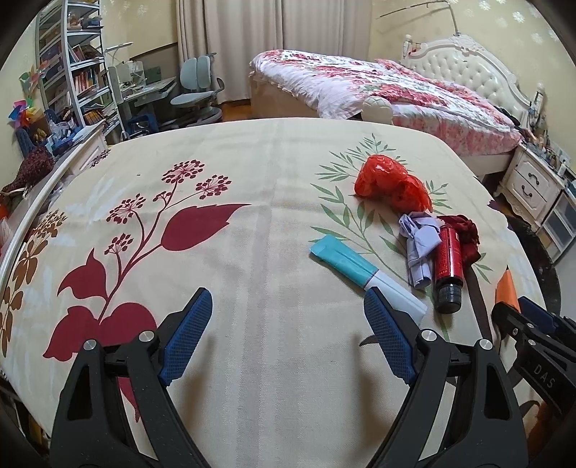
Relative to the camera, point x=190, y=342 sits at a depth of 85mm.
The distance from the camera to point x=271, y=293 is 143mm.
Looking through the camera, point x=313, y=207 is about 198mm away.
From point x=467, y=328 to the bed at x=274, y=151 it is 281mm.
